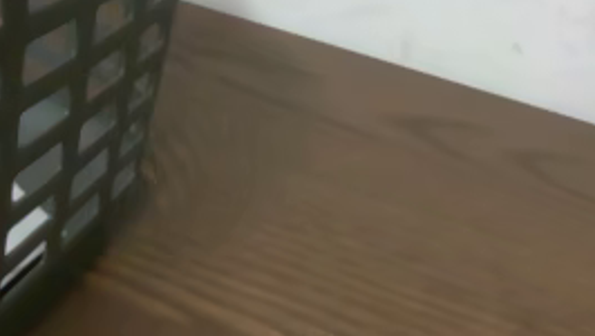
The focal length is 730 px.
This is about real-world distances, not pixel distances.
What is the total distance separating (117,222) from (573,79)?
390 millimetres

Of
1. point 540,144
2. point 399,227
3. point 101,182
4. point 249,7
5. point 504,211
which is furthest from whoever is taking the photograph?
point 249,7

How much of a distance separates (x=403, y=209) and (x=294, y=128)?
101 millimetres

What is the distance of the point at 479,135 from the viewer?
20.96 inches

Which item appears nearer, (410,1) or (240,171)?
(240,171)

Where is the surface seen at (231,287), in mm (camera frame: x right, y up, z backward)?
(-30, -57, -354)

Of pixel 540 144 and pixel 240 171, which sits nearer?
pixel 240 171

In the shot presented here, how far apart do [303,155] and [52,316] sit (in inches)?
7.59

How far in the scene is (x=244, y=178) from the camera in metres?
0.434

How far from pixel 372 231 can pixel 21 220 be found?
20.4 cm

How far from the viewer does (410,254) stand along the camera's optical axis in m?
0.400

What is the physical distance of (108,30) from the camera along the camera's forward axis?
264mm

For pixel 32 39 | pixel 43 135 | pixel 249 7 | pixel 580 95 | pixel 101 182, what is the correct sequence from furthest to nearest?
pixel 249 7
pixel 580 95
pixel 101 182
pixel 43 135
pixel 32 39

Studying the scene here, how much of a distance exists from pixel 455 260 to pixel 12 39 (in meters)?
0.273

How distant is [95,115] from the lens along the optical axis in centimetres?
27.5

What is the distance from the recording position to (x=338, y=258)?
1.271 ft

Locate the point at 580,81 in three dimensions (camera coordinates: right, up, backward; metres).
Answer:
(0.234, 0.071, -0.578)

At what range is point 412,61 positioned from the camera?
61.5 cm

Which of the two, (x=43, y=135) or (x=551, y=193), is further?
(x=551, y=193)

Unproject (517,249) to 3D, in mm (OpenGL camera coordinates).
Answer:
(131, -48, -422)

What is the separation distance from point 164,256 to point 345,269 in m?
0.091

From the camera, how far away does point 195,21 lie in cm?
61.0

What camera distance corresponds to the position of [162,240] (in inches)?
14.71
